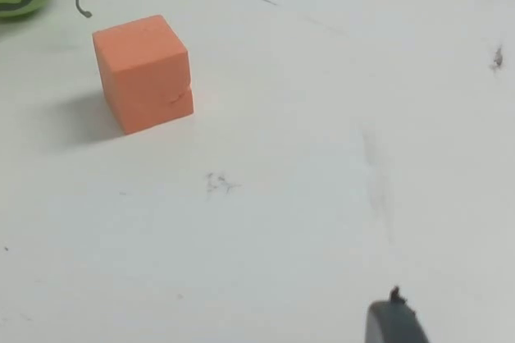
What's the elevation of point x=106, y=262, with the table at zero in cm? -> 0.0 cm
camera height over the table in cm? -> 21.9 cm
